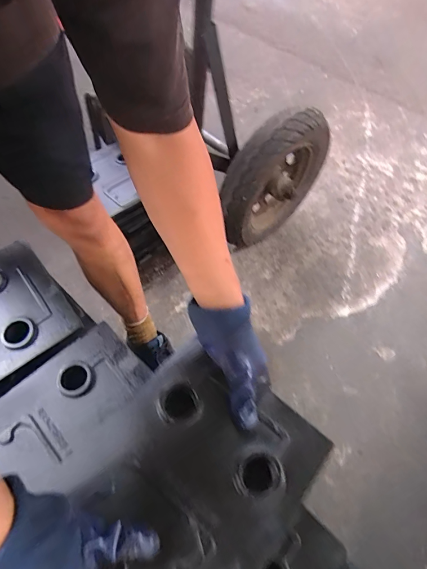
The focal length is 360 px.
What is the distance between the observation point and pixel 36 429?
0.48 meters

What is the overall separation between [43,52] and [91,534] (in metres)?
0.53

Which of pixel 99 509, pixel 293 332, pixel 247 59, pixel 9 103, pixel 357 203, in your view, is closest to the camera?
pixel 99 509

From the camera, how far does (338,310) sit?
103.8 centimetres

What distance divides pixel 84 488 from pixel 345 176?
52.70 inches

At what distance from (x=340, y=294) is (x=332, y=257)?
0.464 feet

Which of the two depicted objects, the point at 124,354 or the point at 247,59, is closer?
the point at 124,354

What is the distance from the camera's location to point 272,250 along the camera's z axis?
1139 mm

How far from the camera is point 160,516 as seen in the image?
0.35 metres

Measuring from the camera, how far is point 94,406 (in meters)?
0.50

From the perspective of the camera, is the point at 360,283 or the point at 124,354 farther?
the point at 360,283

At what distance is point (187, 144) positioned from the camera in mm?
332

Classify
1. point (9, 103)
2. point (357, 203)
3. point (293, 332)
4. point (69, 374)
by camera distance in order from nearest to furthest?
point (9, 103)
point (69, 374)
point (293, 332)
point (357, 203)

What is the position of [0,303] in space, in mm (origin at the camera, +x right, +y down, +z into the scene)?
(-341, 31, 574)

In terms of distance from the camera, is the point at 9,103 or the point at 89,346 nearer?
the point at 9,103

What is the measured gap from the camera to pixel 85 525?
305 mm

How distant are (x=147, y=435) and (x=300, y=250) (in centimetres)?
87.3

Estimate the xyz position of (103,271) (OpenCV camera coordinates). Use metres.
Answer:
(-0.215, -0.026, 0.700)

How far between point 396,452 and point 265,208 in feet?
2.37

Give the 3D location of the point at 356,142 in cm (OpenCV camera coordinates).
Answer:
(57.7, -57.0, 143.7)

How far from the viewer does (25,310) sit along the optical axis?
1.861 feet

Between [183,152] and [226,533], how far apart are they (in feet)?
1.20

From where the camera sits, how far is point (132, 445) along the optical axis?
15.12 inches
